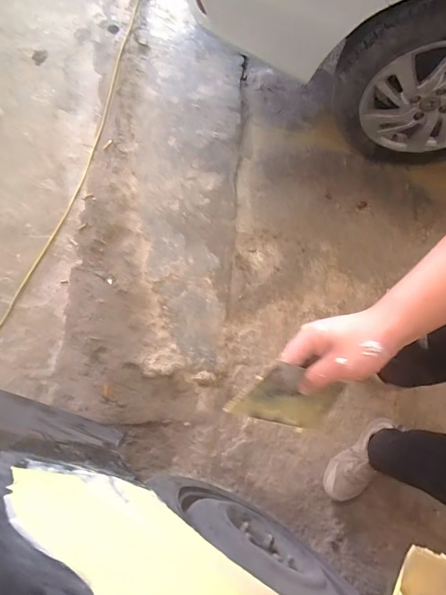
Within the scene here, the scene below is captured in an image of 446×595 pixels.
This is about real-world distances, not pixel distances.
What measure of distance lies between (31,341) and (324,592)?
1071mm

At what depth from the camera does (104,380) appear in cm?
119.4

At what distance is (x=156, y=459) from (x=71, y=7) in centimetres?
192.7

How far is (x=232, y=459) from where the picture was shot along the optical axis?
45.25 inches

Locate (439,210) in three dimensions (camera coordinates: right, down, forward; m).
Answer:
(0.830, -0.333, 1.377)

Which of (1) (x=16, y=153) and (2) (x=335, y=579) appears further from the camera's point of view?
(1) (x=16, y=153)

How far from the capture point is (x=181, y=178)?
4.531 ft

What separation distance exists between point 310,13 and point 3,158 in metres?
1.20

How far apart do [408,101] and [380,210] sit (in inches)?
15.51

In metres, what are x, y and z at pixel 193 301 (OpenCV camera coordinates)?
(-0.104, 0.013, 1.260)

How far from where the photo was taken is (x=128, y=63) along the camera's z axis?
1.52m

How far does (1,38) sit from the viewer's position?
157.8cm

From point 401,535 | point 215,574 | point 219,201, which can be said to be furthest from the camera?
point 219,201

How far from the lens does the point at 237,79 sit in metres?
1.52

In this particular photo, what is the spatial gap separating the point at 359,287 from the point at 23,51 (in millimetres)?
1708

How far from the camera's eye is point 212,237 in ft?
4.35

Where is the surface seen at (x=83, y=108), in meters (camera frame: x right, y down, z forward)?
(-0.574, -0.778, 1.457)

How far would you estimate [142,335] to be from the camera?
49.26 inches

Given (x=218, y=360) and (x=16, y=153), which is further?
(x=16, y=153)

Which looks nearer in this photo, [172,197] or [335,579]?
[335,579]

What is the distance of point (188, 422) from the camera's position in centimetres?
119.2

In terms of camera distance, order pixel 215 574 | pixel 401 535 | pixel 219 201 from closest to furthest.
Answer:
pixel 215 574 → pixel 401 535 → pixel 219 201

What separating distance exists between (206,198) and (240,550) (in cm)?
109.2
